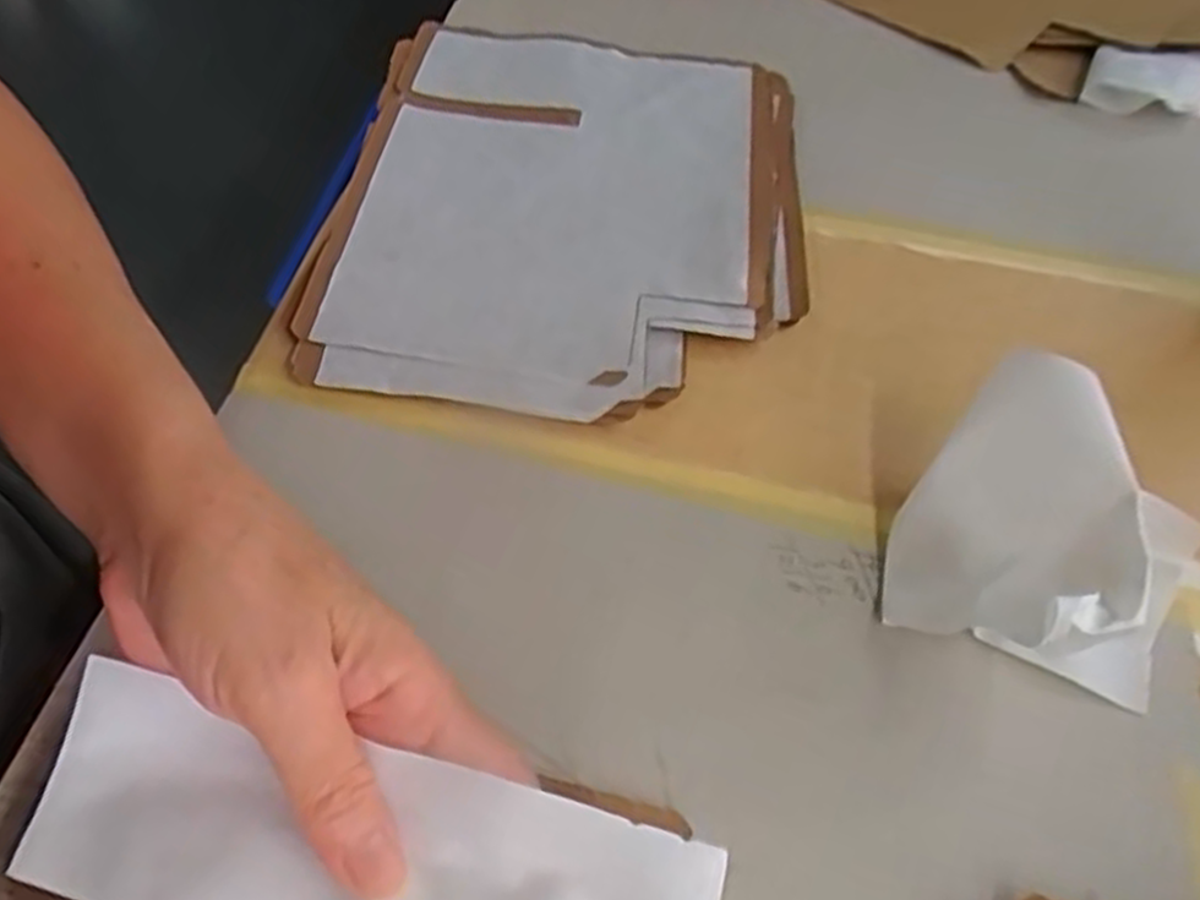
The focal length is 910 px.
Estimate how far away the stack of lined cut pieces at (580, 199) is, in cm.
42.9
